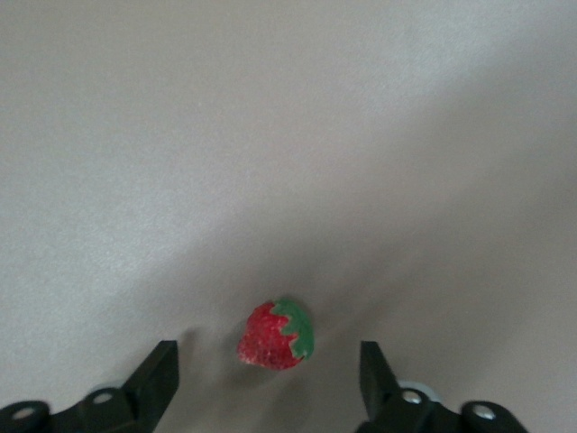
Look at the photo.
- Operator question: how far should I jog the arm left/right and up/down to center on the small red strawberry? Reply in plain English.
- I'd say 0 centimetres to the right and 1 centimetre up.
